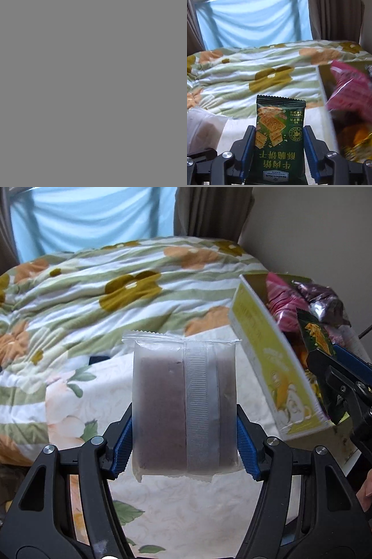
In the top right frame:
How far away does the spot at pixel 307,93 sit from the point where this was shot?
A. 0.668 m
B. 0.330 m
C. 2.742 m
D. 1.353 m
A
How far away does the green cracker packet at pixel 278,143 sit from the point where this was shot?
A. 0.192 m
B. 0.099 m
B
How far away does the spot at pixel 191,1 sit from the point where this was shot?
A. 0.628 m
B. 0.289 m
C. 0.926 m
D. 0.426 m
C
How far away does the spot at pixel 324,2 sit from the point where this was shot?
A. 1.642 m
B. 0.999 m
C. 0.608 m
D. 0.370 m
B
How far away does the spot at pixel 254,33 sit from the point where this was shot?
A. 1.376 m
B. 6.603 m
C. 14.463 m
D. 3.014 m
A
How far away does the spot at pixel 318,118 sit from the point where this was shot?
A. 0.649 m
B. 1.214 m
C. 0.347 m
C
